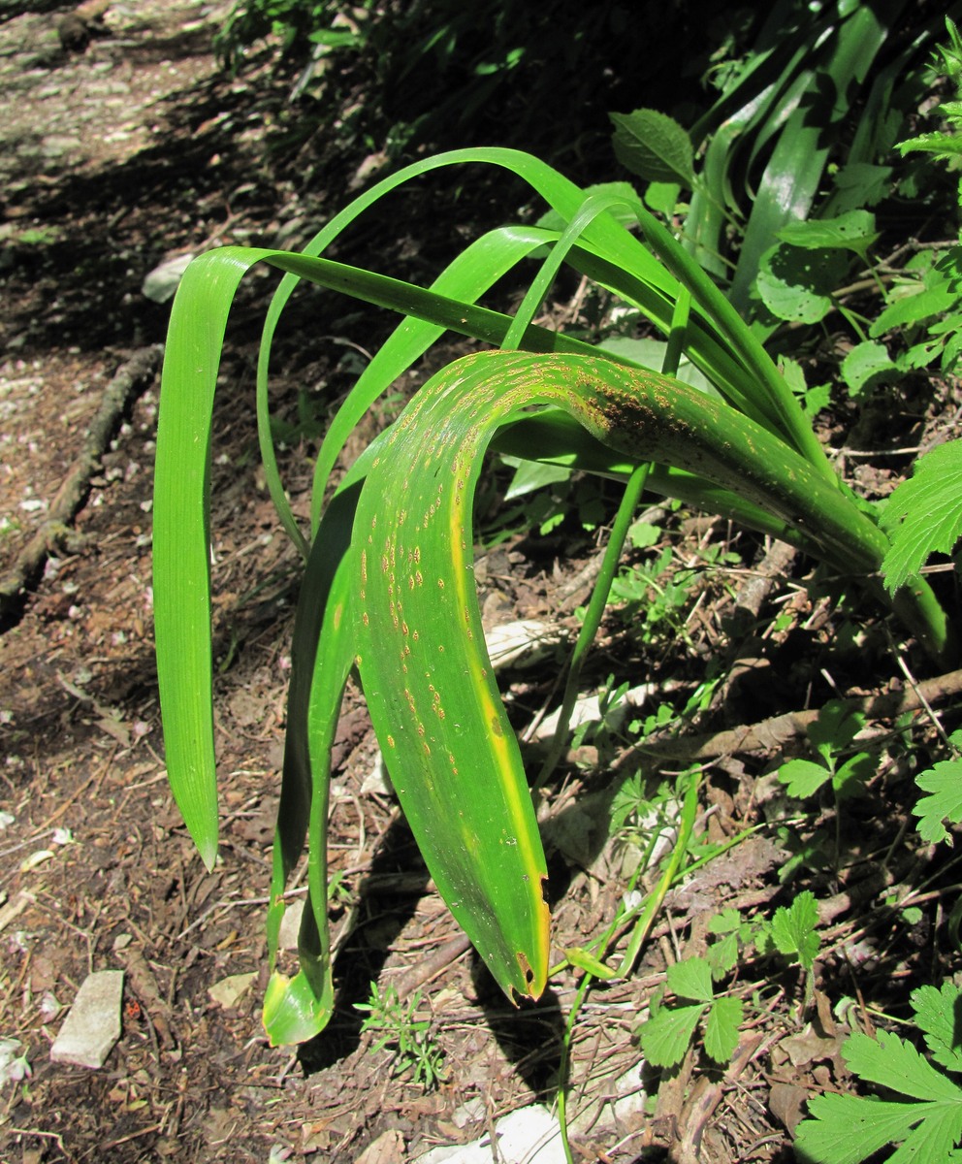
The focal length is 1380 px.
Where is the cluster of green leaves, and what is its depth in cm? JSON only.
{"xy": [715, 970], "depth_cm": 61.9}
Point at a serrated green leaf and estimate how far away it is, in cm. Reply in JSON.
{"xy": [833, 233], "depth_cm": 73.7}
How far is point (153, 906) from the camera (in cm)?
80.2
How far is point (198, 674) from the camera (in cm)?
48.0
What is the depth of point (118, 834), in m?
0.852
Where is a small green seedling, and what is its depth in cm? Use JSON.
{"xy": [689, 1017], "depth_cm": 59.2}
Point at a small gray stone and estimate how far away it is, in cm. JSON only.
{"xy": [91, 1020], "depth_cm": 74.5}
